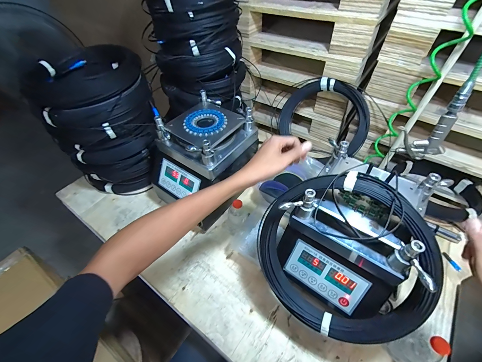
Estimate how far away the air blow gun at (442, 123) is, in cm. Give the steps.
Opposite edges: (395, 151), (474, 84)
Actual size ≈ 21.7 cm
Size in pixels = √((474 - 395)² + (151 - 84)²) = 104 px
Focal length ≈ 220 px
Depth = focal length · actual size / size in pixels = 220 · 21.7 / 104 = 45.9 cm
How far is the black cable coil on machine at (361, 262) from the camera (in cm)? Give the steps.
Opposite edges: (257, 256), (442, 257)
Actual size ≈ 34.8 cm
Size in pixels = √((442 - 257)² + (257 - 256)²) = 185 px
Depth = focal length · actual size / size in pixels = 220 · 34.8 / 185 = 41.4 cm
